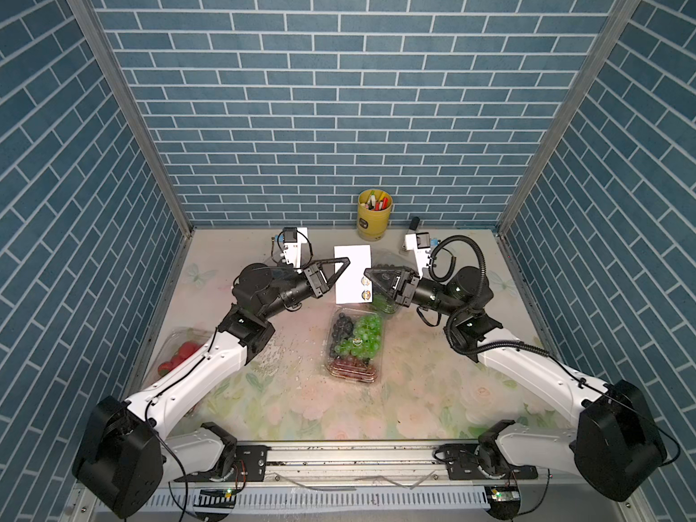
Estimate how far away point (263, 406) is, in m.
0.84
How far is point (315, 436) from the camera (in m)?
0.79
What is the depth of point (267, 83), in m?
0.88
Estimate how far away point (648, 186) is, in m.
0.70
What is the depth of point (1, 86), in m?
0.56
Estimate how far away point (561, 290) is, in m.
0.96
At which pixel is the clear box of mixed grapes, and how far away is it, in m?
(356, 336), 0.872 m
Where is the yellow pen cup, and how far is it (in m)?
(374, 210), 1.094 m
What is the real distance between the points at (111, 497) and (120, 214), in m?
0.70
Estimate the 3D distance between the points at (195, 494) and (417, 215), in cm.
104.1
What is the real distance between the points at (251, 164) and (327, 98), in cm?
32.4
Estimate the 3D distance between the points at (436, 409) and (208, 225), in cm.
99.4
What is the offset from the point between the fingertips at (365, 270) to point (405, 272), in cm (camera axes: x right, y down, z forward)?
7.4, 0.2, -3.1
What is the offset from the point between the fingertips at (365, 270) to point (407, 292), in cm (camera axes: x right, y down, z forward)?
7.3, 3.8, -5.7
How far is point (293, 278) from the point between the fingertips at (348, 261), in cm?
12.1
